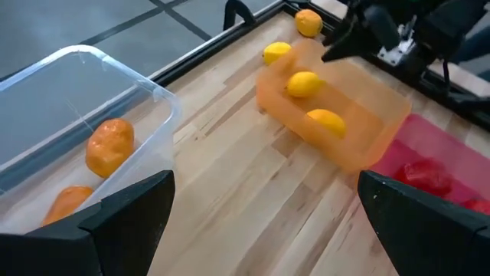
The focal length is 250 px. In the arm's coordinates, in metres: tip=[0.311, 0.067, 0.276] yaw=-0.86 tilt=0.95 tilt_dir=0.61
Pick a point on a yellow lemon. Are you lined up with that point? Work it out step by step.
Yellow lemon: pixel (324, 116)
Going straight down, the gripper lands at: (227, 267)
Offset right in the picture ~ 0.160 m
Offset up in the picture ~ 0.237 m
Picture right, in the arm's axes = (cos(yaw), sin(yaw)) = (cos(-0.86), sin(-0.86)) = (0.652, -0.758)
Picture up, in the arm's axes = (-sin(yaw), cos(yaw)) = (0.758, 0.652)
Move = offset right * picture right + offset up * picture up = 0.160 * (0.652, -0.758) + 0.237 * (0.758, 0.652) = (0.284, 0.033) m
Target = tip + move = (0.311, 0.067) + (0.284, 0.033) = (0.595, 0.100) m
Distance to move = sqrt(0.284**2 + 0.033**2) = 0.286 m
Lined up (within 0.02 m)? 0.286 >= 0.02, so no
